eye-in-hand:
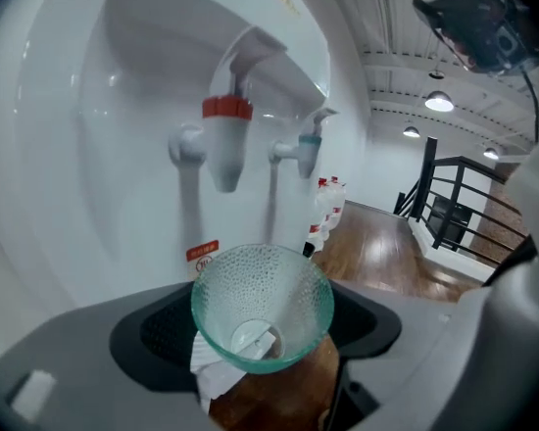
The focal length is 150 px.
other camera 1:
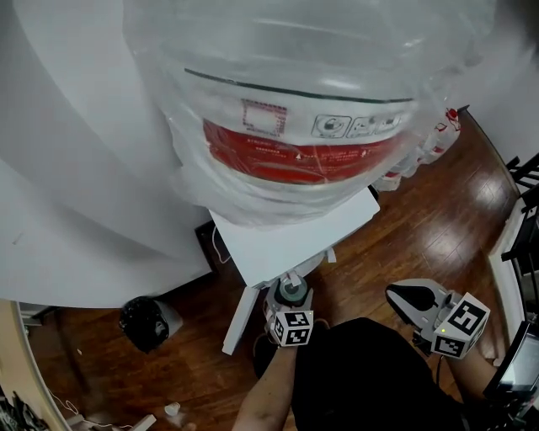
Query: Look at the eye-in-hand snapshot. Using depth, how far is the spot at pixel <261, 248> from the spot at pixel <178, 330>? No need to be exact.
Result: 3 inches
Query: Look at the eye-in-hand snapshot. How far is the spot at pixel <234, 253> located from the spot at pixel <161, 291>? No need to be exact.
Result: 2 inches
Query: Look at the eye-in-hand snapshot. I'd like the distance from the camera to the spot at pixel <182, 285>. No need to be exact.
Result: 3 inches
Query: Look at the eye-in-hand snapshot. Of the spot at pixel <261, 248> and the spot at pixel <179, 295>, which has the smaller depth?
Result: The spot at pixel <179, 295>
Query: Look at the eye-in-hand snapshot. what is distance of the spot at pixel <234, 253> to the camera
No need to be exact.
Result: 4 inches
